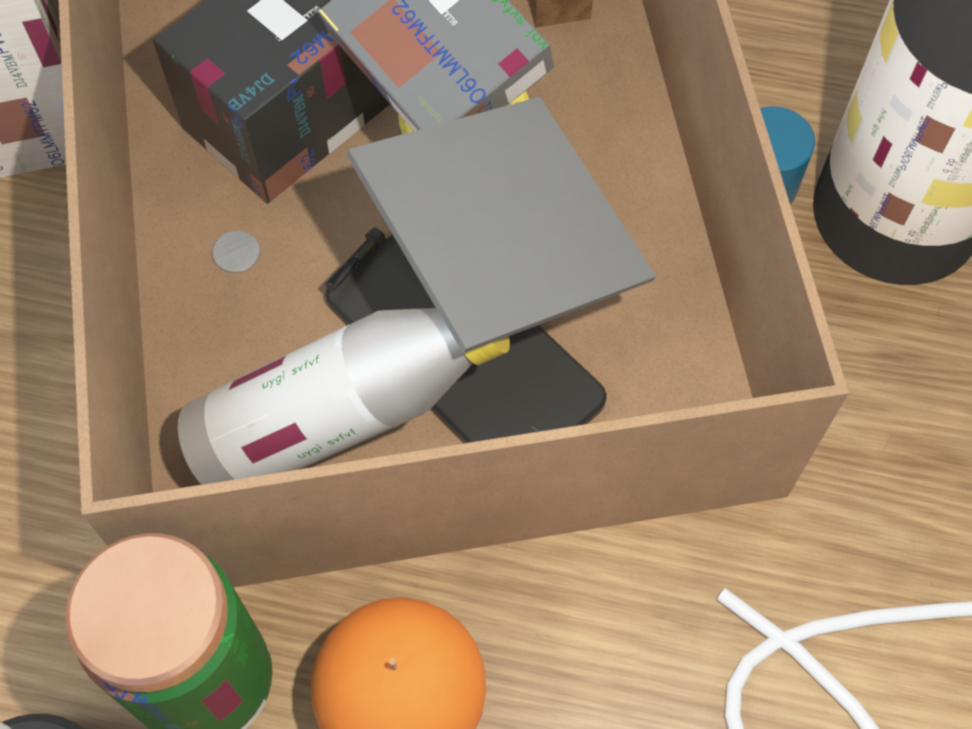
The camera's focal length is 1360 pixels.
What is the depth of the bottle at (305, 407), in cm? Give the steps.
Physical size ≈ 13.5 cm
Edge pixels: (187, 463), (453, 337)
Size in the image = √((453 − 187)² + (463 − 337)²) = 294 px
Distance = focal length × physical size / size in the image = 1360 × 13.5 / 294 = 62.4 cm
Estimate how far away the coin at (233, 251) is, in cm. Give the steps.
Physical size ≈ 2.4 cm
Edge pixels: (212, 251), (259, 251)
Size in the image = 259 − 212 = 47 px
Distance = focal length × physical size / size in the image = 1360 × 2.4 / 47 = 69.4 cm
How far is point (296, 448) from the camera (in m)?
0.592
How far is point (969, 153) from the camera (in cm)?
58.7
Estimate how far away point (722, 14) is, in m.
0.616
